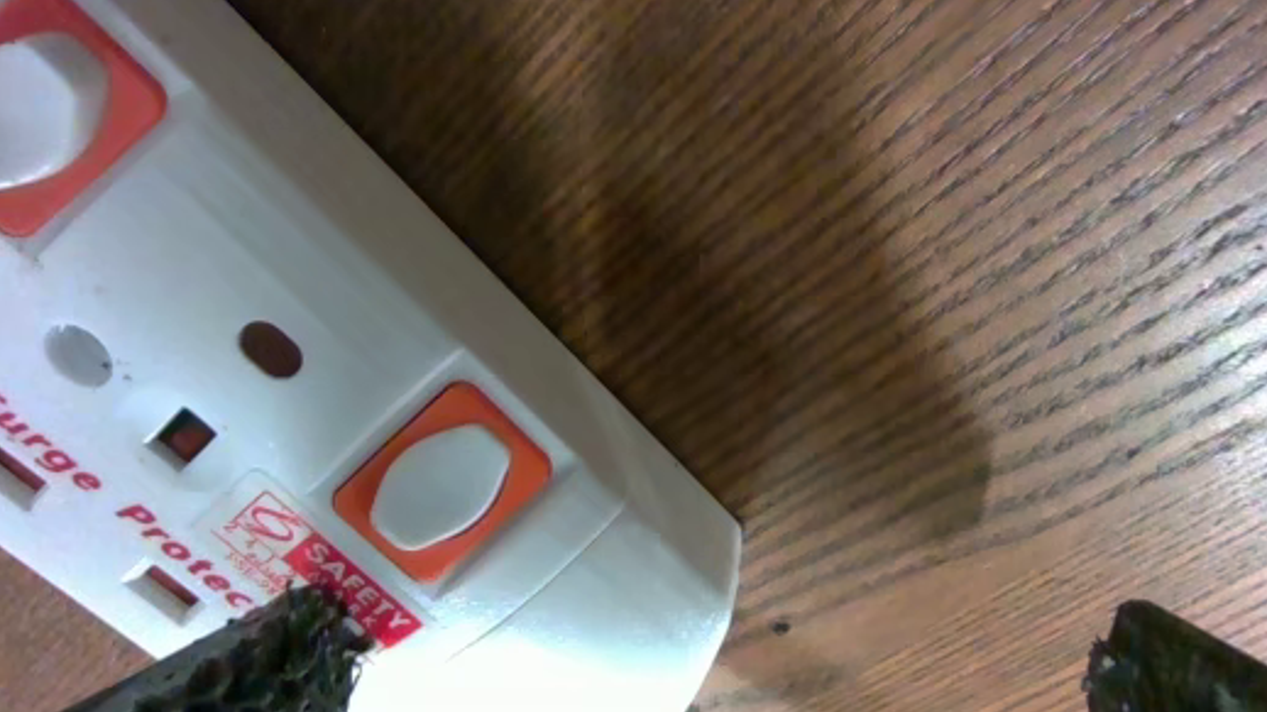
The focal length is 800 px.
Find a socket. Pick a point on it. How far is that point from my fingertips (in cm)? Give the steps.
Where the fingertips would meet: at (729, 634), depth: about 9.5 cm
Socket: at (248, 294), depth: about 8.3 cm
Ahead = object depth - fingertip depth = 8.3 - 9.5 = -1.2 cm
Right of the fingertips: about -5.0 cm
Down from the fingertips: about -4.0 cm
Total distance = sqrt(ahead^2 + right^2 + down^2) = sqrt((-1.2)^2 + (-5.0)^2 + (-4.0)^2) = 6.5 cm
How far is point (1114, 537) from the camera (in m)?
0.115
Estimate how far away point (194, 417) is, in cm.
8.7
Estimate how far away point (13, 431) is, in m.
0.090
